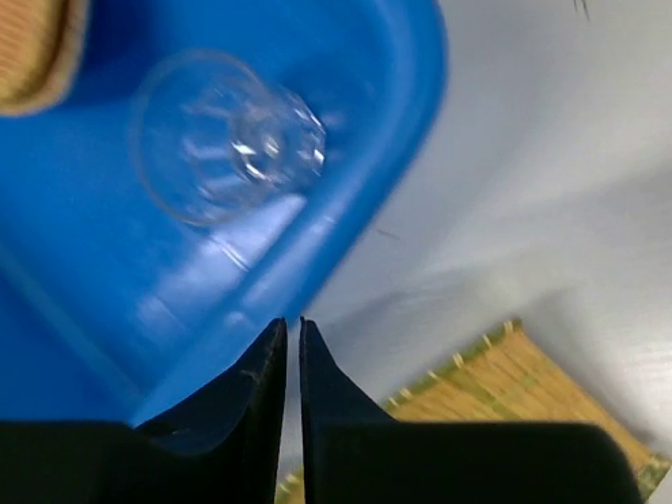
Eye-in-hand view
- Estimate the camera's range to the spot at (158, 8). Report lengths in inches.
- About 13.8 inches from the camera.
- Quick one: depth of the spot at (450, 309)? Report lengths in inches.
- Around 12.9 inches.
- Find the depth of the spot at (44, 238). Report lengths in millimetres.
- It's about 416 millimetres away.
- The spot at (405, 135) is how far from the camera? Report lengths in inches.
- About 6.9 inches.
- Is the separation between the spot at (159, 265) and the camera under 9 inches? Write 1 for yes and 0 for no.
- 0
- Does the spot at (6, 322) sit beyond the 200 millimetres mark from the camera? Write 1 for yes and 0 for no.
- 1
